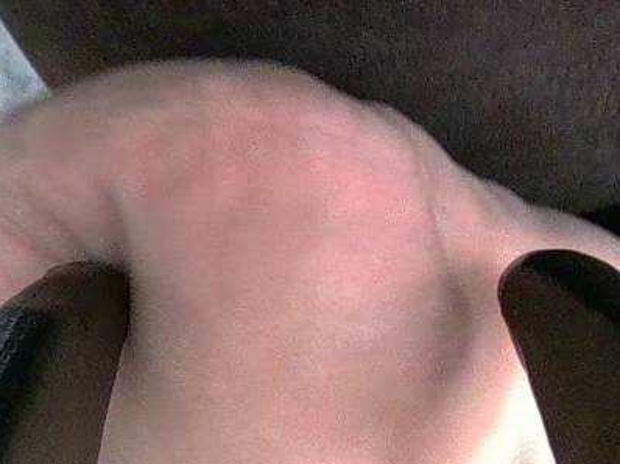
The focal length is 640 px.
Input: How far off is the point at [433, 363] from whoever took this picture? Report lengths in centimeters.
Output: 10.4 centimeters
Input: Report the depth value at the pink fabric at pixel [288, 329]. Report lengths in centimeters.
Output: 9.2 centimeters
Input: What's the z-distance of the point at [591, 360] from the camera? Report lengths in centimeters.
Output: 8.3 centimeters
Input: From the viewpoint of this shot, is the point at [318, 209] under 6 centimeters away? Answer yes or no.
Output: no
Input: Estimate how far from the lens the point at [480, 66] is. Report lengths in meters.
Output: 0.126 meters
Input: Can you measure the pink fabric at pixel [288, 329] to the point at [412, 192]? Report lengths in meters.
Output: 0.031 meters
